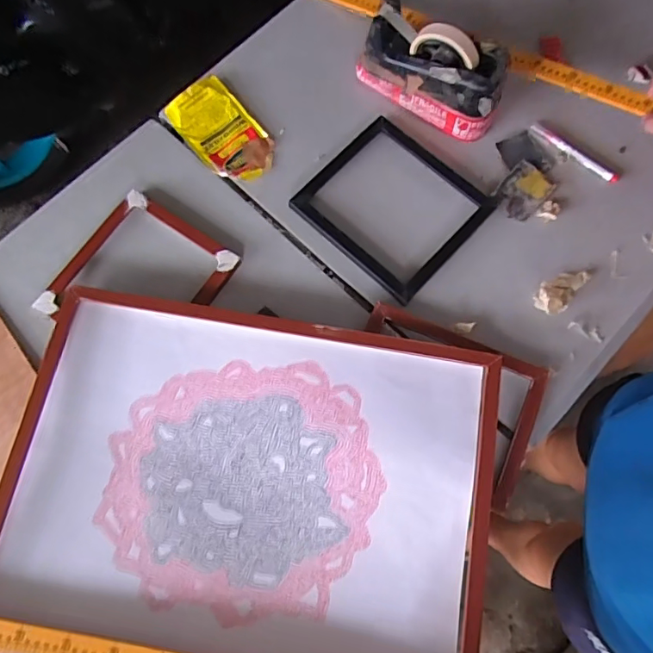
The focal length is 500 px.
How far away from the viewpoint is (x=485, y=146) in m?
0.724

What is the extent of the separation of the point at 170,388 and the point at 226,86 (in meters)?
0.445

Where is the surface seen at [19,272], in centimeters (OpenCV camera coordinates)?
(-41.1, -7.2, 67.5)

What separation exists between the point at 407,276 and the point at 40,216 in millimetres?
508

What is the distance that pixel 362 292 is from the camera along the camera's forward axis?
668 millimetres

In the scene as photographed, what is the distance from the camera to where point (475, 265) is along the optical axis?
66.5 centimetres

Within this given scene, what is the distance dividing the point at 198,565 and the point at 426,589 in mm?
254

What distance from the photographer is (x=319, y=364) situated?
2.030ft

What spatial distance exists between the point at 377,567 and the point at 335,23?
0.767 meters

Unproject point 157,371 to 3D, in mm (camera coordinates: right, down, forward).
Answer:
(-211, 56, 629)

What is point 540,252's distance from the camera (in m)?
0.672

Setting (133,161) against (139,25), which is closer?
(133,161)

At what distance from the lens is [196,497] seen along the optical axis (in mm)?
588

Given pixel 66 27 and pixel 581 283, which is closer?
pixel 581 283

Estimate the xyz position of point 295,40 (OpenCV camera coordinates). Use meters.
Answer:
(-0.045, -0.425, 0.747)

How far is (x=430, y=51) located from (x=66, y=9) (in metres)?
1.049

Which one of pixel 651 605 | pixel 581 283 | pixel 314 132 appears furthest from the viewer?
pixel 314 132

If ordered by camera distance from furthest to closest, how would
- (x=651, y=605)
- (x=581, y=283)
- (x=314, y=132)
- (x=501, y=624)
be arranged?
1. (x=501, y=624)
2. (x=314, y=132)
3. (x=581, y=283)
4. (x=651, y=605)

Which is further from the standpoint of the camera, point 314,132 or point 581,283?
point 314,132

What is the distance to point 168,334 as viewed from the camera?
0.632m

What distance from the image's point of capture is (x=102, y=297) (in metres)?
0.633

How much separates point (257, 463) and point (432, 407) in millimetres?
219

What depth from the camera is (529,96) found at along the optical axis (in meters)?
0.719
